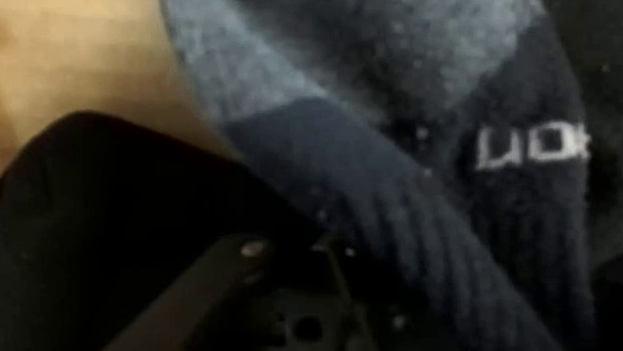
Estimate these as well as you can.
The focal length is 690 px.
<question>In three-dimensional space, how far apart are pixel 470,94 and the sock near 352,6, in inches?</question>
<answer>Close to 1.0 in.</answer>
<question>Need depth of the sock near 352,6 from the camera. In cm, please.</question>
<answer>It's roughly 11.5 cm from the lens.</answer>
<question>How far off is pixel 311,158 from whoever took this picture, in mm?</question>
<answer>Somewhere near 111 mm.</answer>
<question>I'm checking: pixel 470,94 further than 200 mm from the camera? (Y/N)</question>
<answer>N</answer>
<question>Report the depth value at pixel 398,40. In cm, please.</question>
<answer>Somewhere near 11.5 cm.</answer>
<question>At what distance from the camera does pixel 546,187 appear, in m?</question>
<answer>Looks like 0.117 m.</answer>
